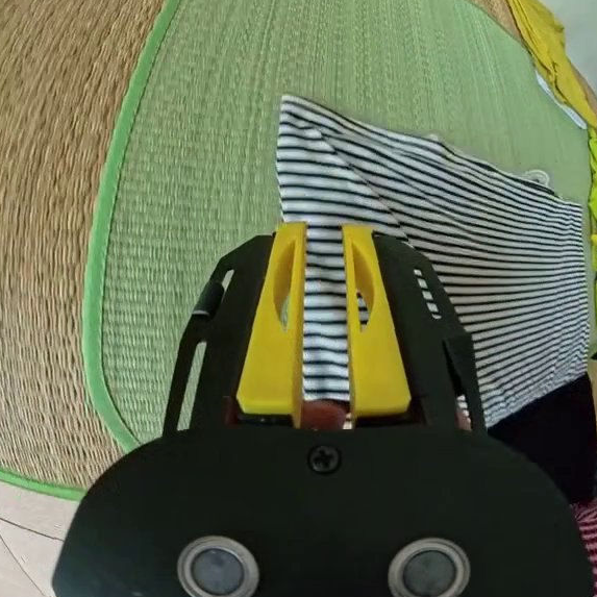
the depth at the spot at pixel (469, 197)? about 37.0 cm
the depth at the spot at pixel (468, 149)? about 38.8 cm
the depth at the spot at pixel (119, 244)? about 23.5 cm
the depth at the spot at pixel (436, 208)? about 34.5 cm
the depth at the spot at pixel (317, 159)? about 28.0 cm
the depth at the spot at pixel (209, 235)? about 26.4 cm
